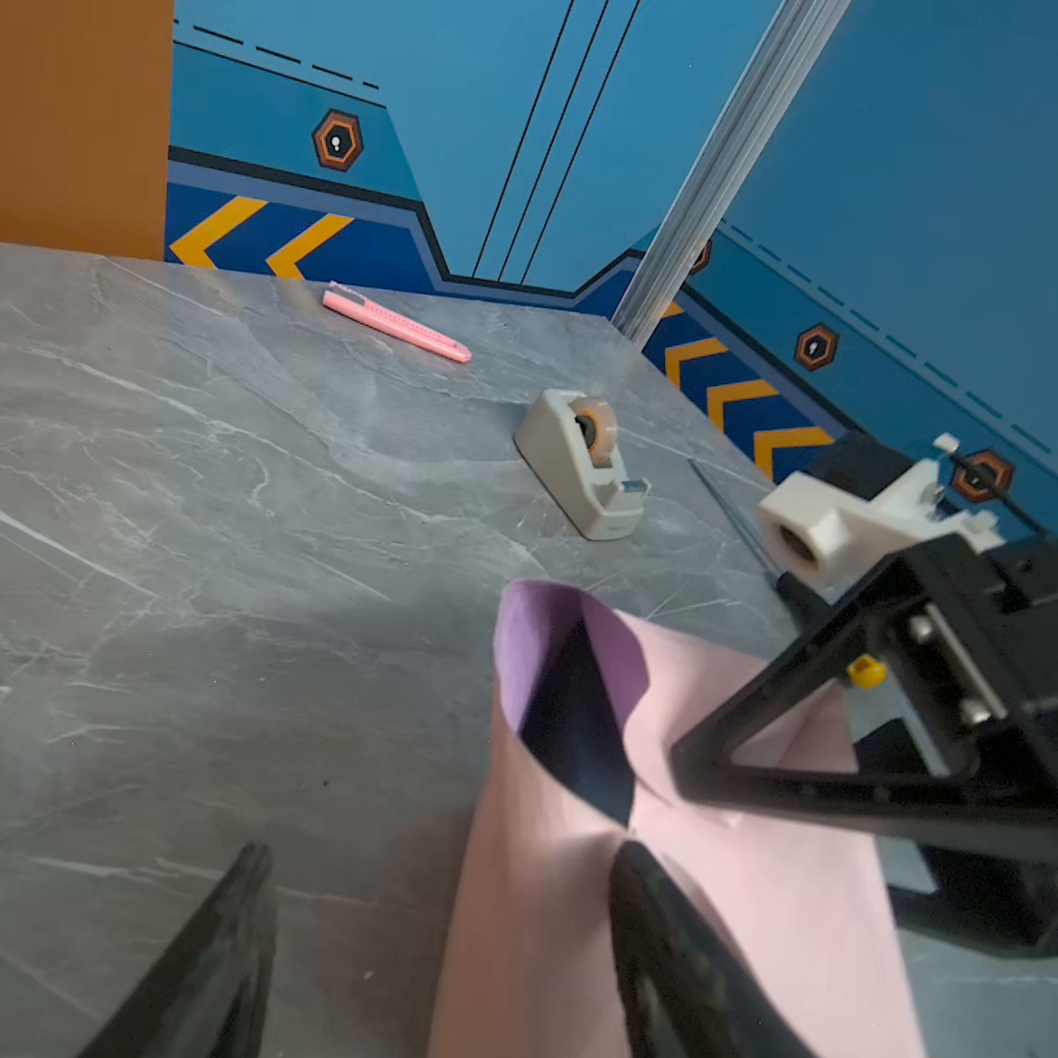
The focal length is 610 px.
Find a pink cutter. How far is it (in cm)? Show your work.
Position in the image: (343, 299)
Endpoints: (324, 290), (469, 360)
Size in the image = √((469 − 324)² + (360 − 290)²) = 161 px
Physical size ≈ 14.1 cm
Depth = focal length × physical size ÷ size in the image = 610 × 14.1 ÷ 161 = 53.4 cm
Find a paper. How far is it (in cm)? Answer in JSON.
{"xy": [783, 883], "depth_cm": 15.1}
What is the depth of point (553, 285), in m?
0.75
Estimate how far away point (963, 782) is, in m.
0.13
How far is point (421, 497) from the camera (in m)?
0.42
